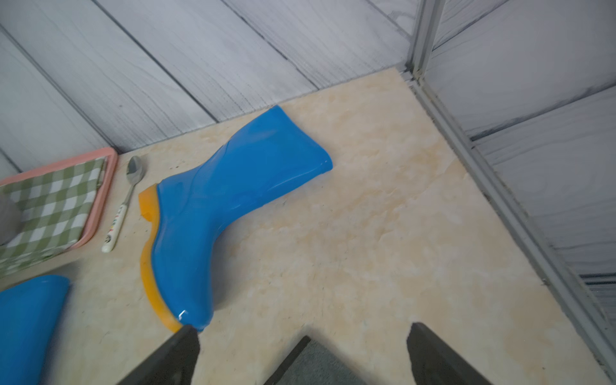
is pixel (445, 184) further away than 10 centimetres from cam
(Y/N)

Y.

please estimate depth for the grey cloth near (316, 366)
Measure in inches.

That's 8.9 inches.

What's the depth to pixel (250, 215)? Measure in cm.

Close to 33.1 centimetres.

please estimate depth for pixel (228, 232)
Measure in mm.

About 325 millimetres.

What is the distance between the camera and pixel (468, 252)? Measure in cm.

Roughly 25.6 centimetres.

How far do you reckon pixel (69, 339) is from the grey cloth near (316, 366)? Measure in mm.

347 millimetres

